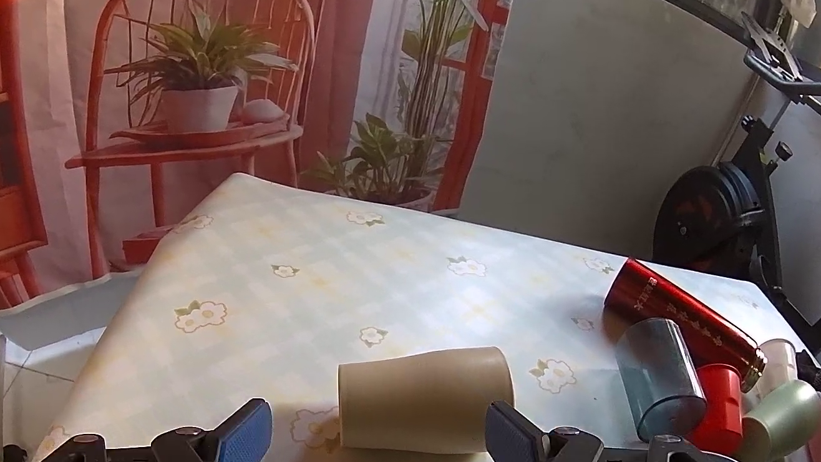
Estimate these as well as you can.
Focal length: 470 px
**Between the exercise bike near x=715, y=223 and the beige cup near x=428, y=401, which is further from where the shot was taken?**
The exercise bike.

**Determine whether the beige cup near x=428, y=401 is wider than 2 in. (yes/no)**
Yes.

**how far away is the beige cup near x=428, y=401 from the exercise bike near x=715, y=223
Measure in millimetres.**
1327 mm.

